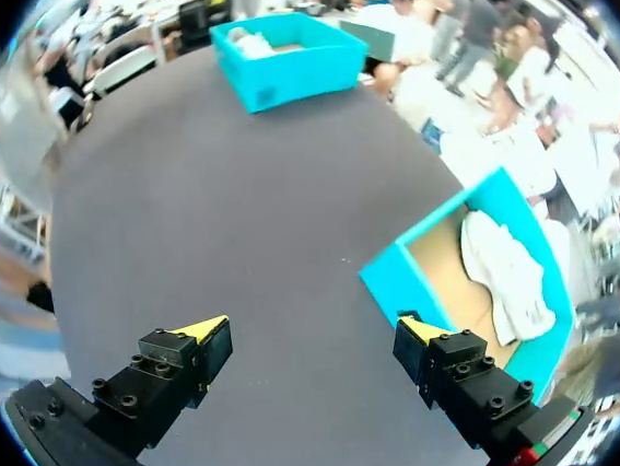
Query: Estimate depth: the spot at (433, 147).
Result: It's about 54.8 inches away.
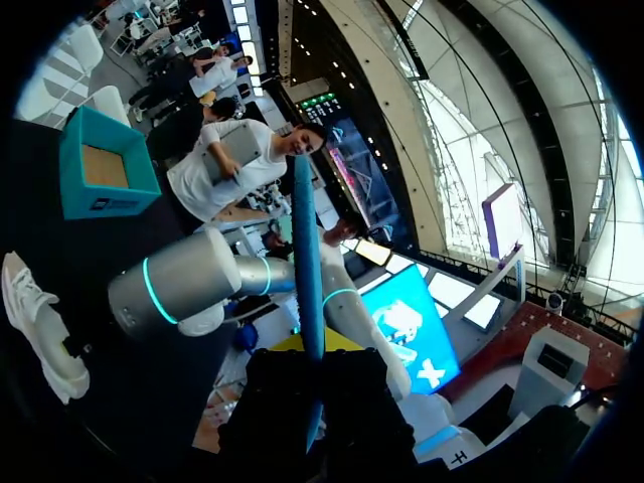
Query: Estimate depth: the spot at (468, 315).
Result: It's about 86.1 inches away.
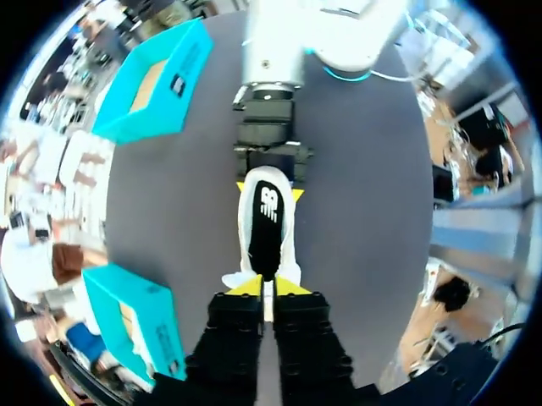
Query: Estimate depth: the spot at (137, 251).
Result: It's about 15.9 inches away.
